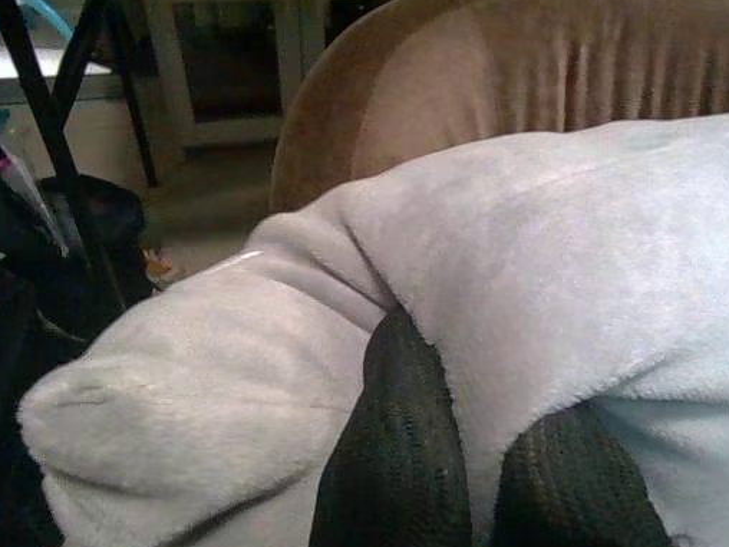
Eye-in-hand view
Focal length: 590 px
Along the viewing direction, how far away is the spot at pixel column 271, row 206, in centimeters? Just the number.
60.3
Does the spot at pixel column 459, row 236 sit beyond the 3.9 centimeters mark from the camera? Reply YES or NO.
YES.
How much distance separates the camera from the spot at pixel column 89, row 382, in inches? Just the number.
3.5
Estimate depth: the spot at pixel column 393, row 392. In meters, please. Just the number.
0.068
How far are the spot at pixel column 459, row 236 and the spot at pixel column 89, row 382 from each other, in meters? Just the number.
0.060
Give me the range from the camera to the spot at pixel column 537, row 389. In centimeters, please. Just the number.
6.4
